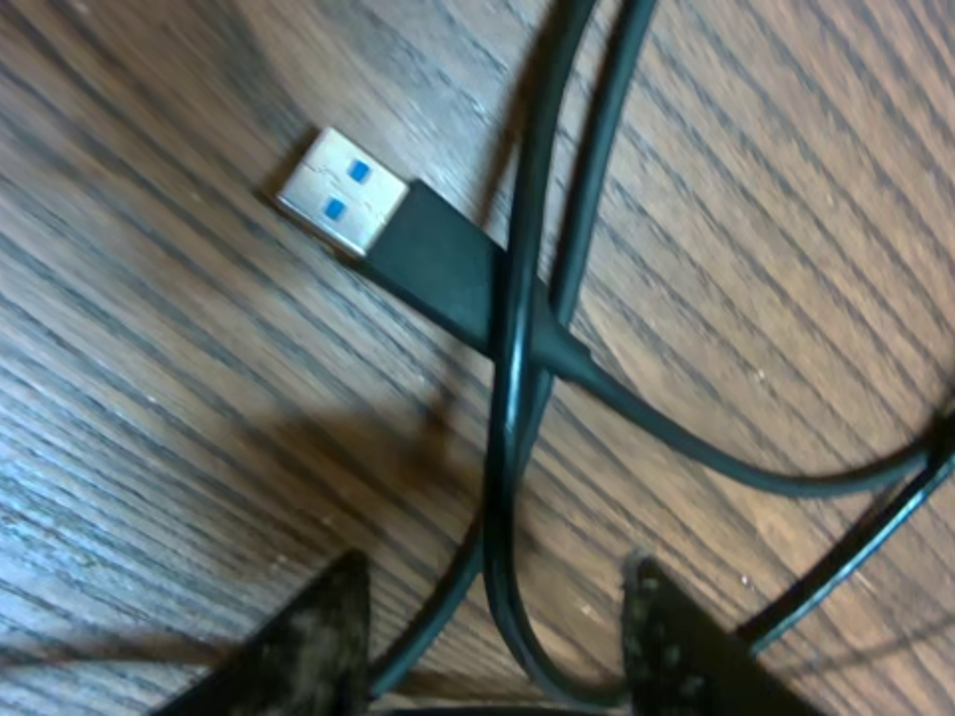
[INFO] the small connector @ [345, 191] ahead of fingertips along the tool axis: 1.2 cm.
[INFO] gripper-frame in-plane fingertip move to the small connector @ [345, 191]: 1.9 cm left and 5.5 cm up.
